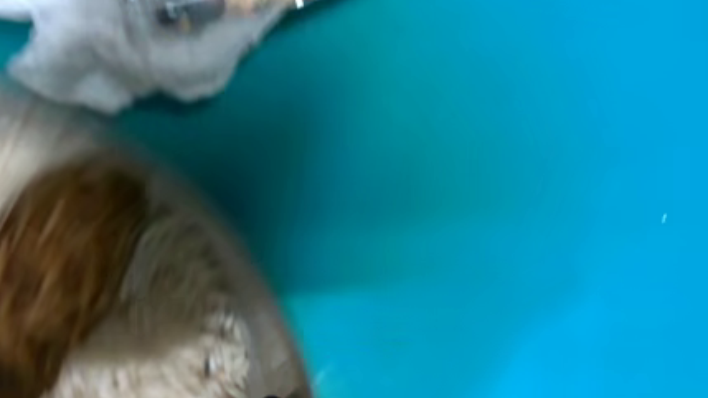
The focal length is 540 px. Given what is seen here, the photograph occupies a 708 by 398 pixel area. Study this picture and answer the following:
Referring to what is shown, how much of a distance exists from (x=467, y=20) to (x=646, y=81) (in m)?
0.044

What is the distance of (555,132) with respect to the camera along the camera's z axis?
12.5 cm

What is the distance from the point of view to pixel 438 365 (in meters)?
0.131

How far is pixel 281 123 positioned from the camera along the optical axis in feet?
0.372

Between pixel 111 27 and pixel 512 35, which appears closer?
pixel 111 27

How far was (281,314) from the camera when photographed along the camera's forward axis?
0.121 metres

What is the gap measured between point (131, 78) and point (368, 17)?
0.161ft

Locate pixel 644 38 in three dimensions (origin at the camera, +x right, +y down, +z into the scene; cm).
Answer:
(6.3, -3.5, 12.5)

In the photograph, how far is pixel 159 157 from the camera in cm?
11.0

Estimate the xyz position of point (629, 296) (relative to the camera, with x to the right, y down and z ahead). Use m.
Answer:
(0.067, 0.024, 0.137)

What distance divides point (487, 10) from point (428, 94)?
0.068 feet

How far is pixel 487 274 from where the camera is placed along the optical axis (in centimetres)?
12.9

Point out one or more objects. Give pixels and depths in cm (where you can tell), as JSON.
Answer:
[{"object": "white bowl", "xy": [254, 307]}, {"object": "crumpled napkin", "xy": [114, 58], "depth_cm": 9.0}]

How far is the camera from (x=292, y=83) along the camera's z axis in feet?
0.369

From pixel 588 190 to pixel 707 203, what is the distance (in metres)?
0.031

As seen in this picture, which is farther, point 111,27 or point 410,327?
point 410,327

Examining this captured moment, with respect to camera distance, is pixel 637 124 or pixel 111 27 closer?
pixel 111 27

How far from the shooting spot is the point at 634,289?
0.449 ft
